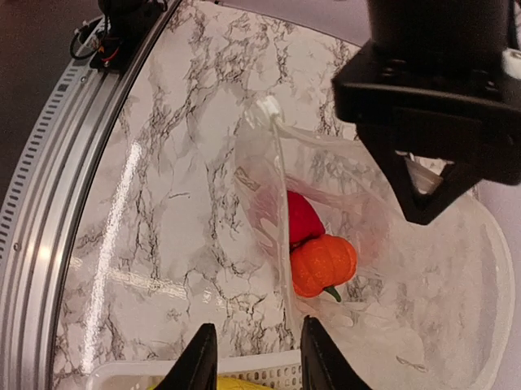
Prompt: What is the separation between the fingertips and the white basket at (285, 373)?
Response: 10.8 inches

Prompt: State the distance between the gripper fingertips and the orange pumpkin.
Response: 7.7 inches

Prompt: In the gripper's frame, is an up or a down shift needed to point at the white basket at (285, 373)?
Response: down

